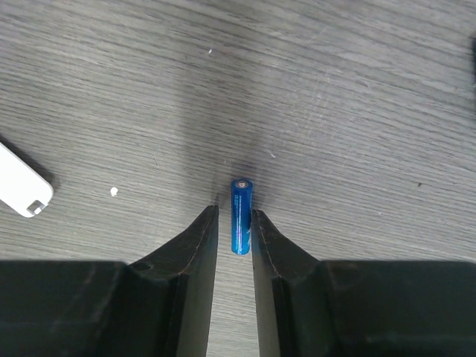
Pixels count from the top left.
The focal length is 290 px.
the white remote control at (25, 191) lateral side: Left.
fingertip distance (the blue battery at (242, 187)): 0.017 m.
